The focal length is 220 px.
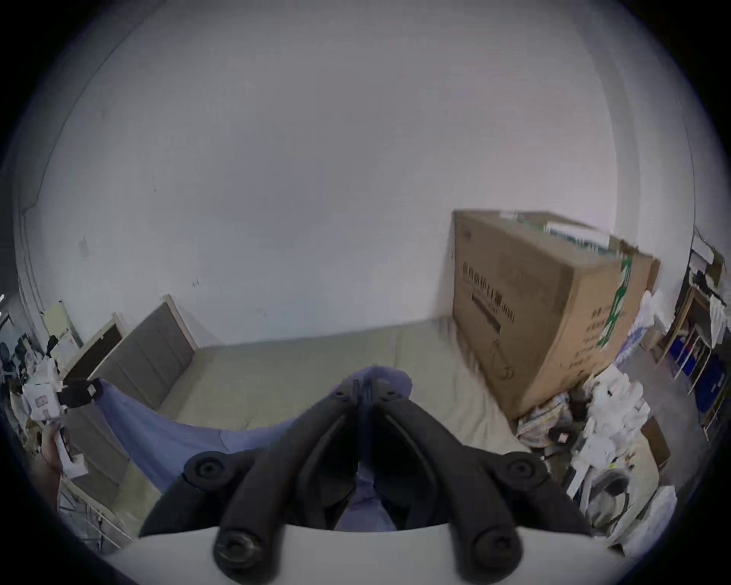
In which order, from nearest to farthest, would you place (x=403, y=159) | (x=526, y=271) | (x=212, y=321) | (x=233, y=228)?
(x=526, y=271), (x=403, y=159), (x=233, y=228), (x=212, y=321)

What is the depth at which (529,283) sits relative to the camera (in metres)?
0.417

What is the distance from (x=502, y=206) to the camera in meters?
0.773

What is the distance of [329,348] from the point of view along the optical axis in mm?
942

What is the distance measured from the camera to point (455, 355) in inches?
30.79

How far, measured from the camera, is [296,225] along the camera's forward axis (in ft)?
2.637

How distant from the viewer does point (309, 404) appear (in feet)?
2.241

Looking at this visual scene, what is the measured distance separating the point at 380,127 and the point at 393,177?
7.84 inches

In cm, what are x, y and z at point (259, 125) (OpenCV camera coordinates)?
(-40.8, -64.4, 59.9)

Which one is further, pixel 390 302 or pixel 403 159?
pixel 390 302

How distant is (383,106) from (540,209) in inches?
33.03

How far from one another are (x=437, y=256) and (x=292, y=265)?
2.033 feet

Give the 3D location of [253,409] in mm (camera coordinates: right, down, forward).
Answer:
(-422, 438, 668)

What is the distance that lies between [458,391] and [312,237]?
787 millimetres

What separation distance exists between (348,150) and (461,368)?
0.903m

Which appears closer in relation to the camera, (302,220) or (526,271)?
(526,271)

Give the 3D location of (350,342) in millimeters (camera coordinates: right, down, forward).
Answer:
(-70, 225, 964)

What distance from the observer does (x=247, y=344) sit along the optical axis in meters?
1.044

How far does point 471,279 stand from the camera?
29.73 inches

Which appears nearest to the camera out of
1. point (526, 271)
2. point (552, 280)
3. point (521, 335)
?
point (552, 280)

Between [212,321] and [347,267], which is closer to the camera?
[347,267]

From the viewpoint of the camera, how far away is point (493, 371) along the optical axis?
61.2 cm

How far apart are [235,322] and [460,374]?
1.083 m
